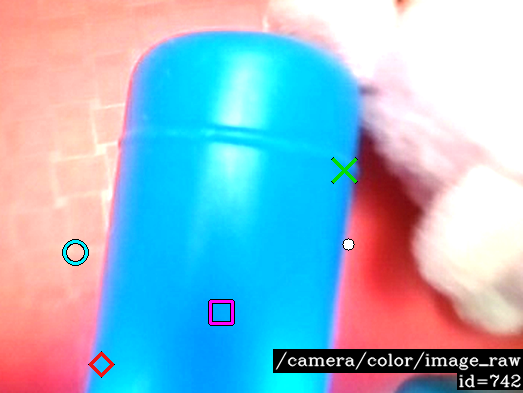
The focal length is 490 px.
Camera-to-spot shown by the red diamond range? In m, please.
The spot shown by the red diamond has a depth from the camera of 0.066 meters.

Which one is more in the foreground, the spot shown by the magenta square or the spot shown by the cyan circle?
Comparing the spot shown by the magenta square with the spot shown by the cyan circle, the nearer to the camera is the spot shown by the magenta square.

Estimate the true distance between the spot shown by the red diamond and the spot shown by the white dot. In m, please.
distance from the spot shown by the red diamond to the spot shown by the white dot is roughly 0.052 meters

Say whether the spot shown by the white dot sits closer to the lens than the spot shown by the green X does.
nope

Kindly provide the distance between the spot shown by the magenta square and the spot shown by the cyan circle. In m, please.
The spot shown by the cyan circle lies at a distance from the spot shown by the magenta square of about 0.039 meters.

